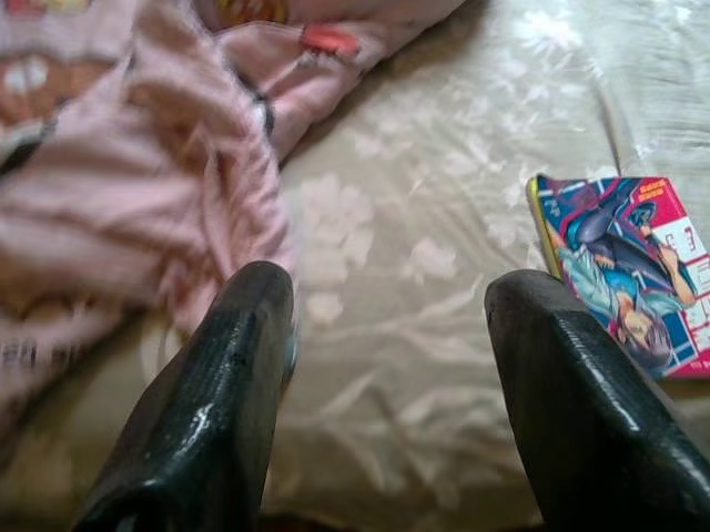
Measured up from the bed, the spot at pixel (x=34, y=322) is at 4.1 centimeters.
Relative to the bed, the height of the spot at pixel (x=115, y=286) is 4.4 centimeters.
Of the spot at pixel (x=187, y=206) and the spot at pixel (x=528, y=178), the spot at pixel (x=528, y=178) is lower.
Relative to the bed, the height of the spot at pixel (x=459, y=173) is 0.0 centimeters.
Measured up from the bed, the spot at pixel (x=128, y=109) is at 7.2 centimeters.
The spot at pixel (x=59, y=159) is 8.1 centimeters above the bed.
